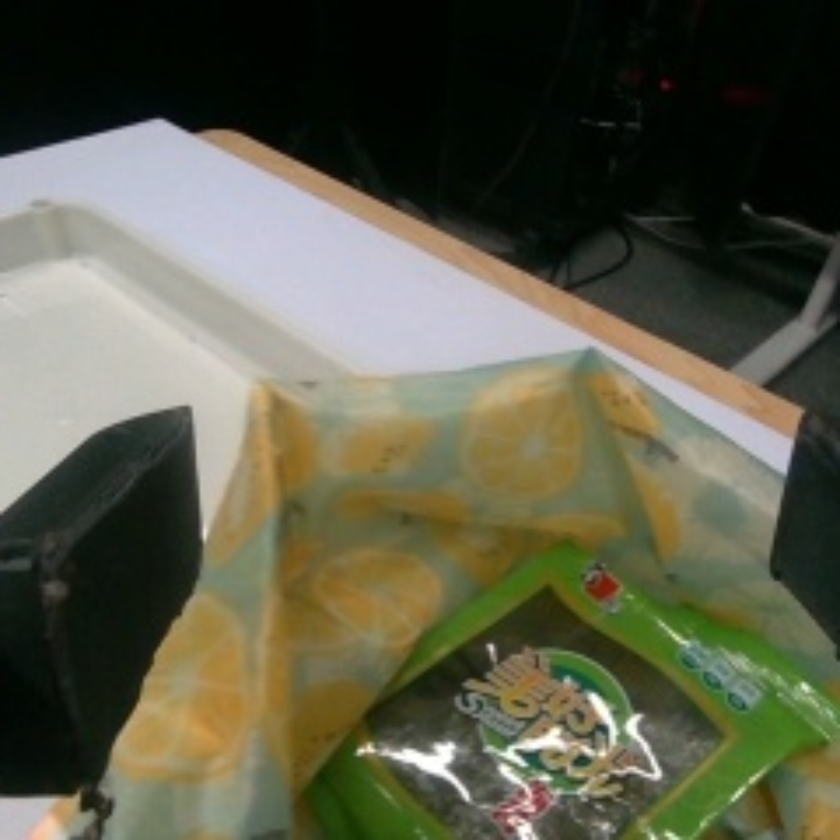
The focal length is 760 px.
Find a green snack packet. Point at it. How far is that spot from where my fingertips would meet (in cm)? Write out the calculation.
Where the fingertips would meet: pixel (471, 477), depth ≈ 11.2 cm
Green snack packet: pixel (586, 715), depth ≈ 25.0 cm
Forward = object depth − fingertip depth = 25.0 − 11.2 = 13.8 cm
Right of the fingertips ≈ 4.9 cm
Down from the fingertips ≈ 8.9 cm
Total distance = √(forward² + right² + down²) = √(13.8² + 4.9² + 8.9²) = 17.1 cm
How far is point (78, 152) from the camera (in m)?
0.63
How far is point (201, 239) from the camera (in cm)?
53.3
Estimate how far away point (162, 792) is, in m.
0.18
